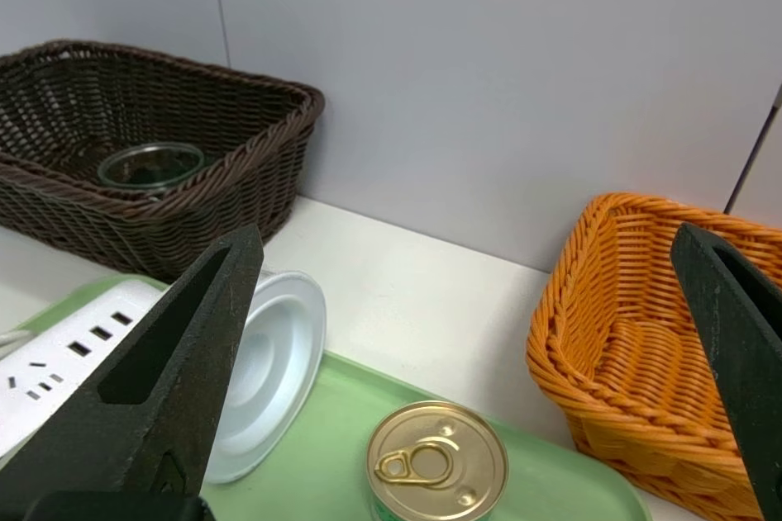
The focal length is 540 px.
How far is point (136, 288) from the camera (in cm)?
33.7
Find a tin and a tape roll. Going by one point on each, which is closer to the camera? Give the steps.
Tin: pixel (436, 468), depth ≈ 24.5 cm
Tape roll: pixel (274, 368), depth ≈ 28.5 cm
Comparison: 24.5 < 28.5
Closer to the camera: tin
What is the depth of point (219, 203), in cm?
35.1
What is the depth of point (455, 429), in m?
0.259
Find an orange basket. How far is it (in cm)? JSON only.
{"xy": [657, 349], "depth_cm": 35.9}
